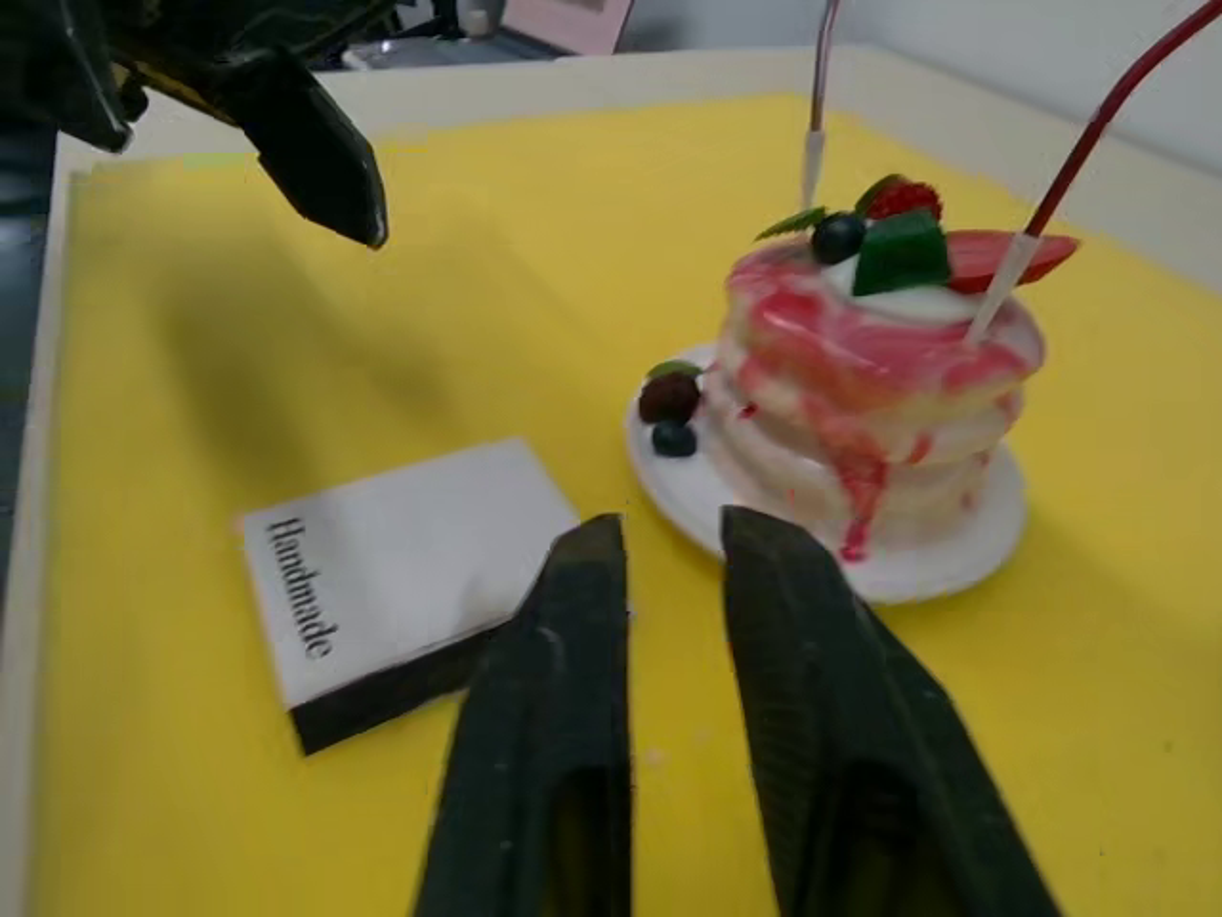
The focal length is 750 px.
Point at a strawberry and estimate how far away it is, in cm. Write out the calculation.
Location: (898, 199)
Opposite edges: (871, 200), (940, 200)
Apparent size = 940 - 871 = 69 px
Actual size ≈ 1.8 cm
Depth = focal length × actual size / apparent size = 750 × 1.8 / 69 = 19.6 cm
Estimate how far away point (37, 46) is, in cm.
13.0
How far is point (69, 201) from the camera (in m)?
0.369
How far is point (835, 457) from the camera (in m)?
0.194
